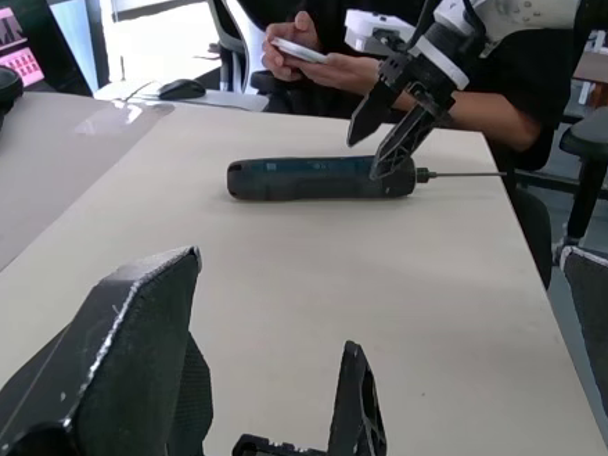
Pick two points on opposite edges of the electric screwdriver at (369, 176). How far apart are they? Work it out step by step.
Real span ≈ 27.0 cm
Edge pixels: (227, 179), (499, 175)
Span in the image = sqrt((499 - 227)^2 + (179 - 175)^2) = 272 px
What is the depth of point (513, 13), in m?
0.416
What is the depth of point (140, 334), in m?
0.074
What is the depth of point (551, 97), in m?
0.877
